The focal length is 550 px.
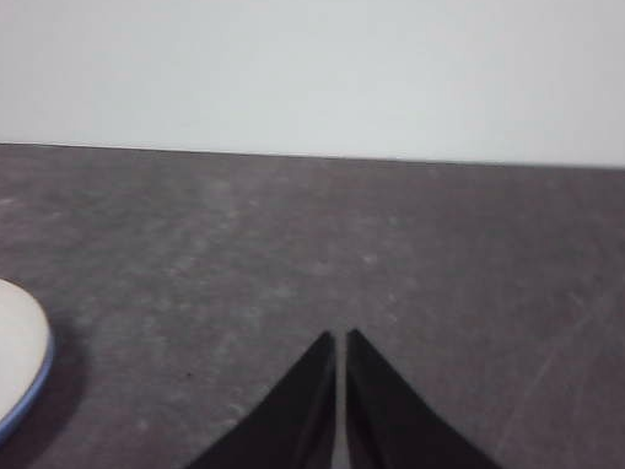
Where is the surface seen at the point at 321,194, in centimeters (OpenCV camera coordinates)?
(1.0, -4.5, 62.6)

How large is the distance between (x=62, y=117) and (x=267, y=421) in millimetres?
794

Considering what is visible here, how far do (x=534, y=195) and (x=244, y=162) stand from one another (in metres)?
0.361

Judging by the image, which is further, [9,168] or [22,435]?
[9,168]

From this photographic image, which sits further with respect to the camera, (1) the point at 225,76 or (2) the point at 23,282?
(1) the point at 225,76

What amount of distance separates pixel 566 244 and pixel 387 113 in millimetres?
291

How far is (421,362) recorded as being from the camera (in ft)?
1.190

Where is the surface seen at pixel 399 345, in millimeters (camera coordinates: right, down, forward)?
(60, 76, 378)

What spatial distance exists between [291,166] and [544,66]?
0.330m

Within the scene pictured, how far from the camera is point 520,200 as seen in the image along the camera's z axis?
23.57 inches

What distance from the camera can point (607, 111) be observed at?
65.4 centimetres

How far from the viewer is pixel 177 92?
2.410 ft

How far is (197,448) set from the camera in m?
0.305

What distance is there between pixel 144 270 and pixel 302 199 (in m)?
0.201

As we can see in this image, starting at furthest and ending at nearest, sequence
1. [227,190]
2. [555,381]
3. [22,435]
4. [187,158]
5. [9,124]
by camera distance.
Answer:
[9,124] > [187,158] > [227,190] > [555,381] > [22,435]

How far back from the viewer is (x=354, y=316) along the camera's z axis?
0.412 meters

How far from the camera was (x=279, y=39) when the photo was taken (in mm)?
682

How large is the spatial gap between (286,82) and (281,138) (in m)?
0.074

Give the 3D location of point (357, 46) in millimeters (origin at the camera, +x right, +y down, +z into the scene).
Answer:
(55, -231, 669)

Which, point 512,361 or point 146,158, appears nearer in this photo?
point 512,361

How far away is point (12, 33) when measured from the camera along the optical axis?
73.7 cm

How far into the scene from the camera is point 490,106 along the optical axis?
674 mm

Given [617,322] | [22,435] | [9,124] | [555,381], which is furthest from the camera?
[9,124]
